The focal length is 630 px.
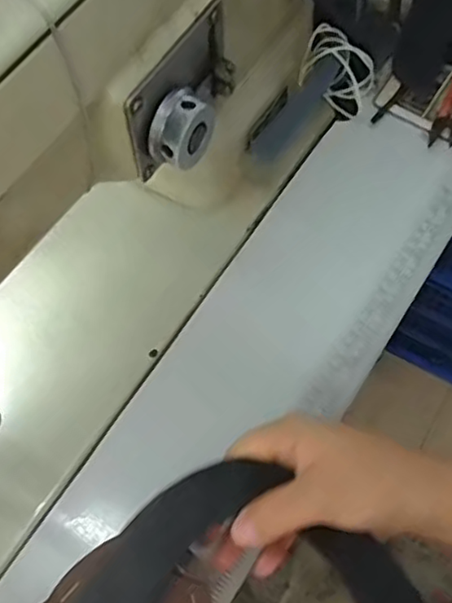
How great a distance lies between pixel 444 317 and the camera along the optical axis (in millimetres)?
994

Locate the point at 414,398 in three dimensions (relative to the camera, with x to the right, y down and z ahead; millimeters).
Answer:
(362, 191, 1188)

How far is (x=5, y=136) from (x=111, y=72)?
0.07 meters

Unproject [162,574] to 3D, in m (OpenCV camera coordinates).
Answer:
(-0.033, 0.144, 0.315)

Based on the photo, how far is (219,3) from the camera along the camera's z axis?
1.087 ft

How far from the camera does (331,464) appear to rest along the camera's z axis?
327mm

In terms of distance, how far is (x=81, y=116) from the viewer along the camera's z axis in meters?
0.29

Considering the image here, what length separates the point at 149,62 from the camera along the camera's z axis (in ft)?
1.01

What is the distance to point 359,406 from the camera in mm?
1201

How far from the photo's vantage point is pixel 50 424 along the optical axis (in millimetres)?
406

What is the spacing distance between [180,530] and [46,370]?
160 mm

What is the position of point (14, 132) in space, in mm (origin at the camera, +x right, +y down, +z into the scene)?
(-84, -65, 257)

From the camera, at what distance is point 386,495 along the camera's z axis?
1.046 ft

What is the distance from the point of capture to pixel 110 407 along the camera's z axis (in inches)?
16.34
